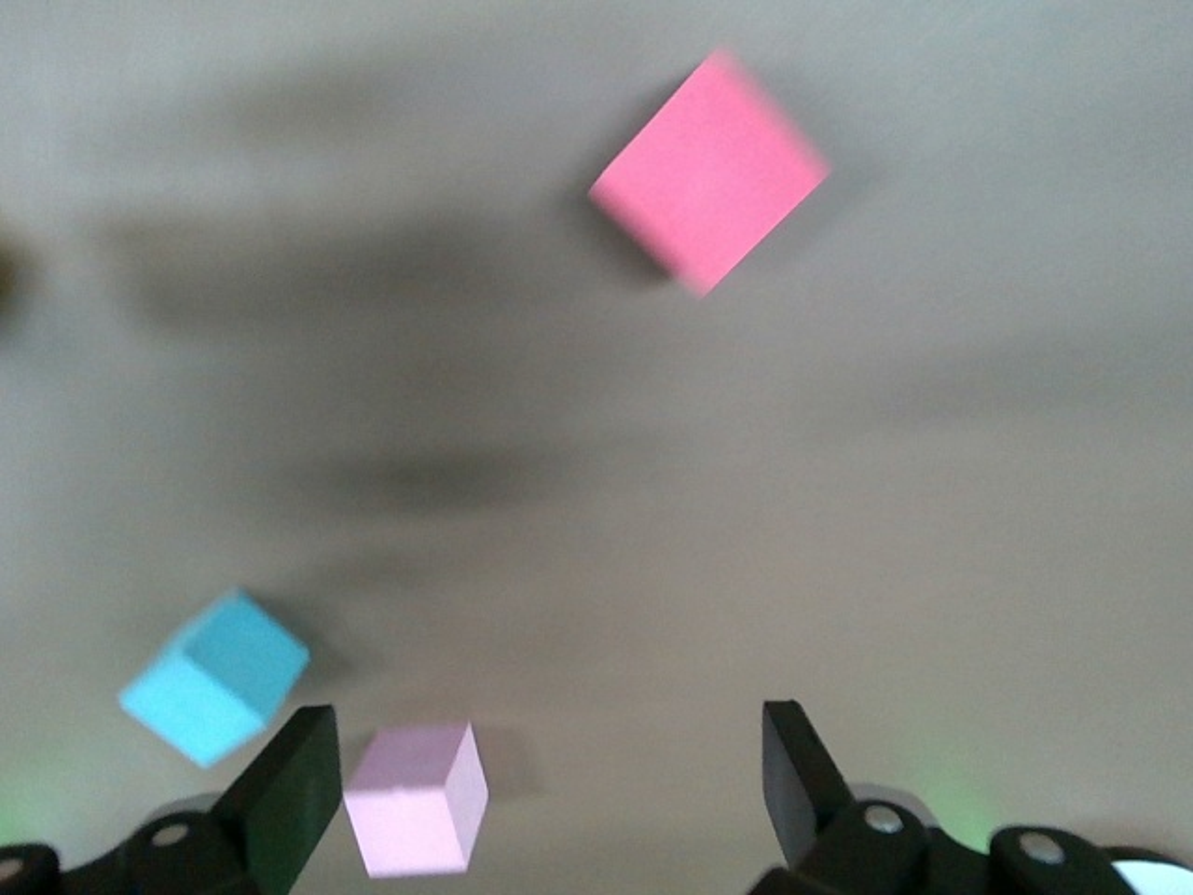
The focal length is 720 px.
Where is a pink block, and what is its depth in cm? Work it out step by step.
Pixel: (718, 166)
Opposite edges: (653, 120), (765, 232)
Size in the image = √((765 − 653)² + (232 − 120)²) = 158 px
True size ≈ 5.7 cm
Depth = focal length × true size / size in the image = 720 × 5.7 / 158 = 26.0 cm
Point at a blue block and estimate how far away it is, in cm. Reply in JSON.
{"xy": [220, 675], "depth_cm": 38.1}
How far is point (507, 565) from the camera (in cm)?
41.0
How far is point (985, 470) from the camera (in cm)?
36.3
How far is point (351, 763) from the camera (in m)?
0.492
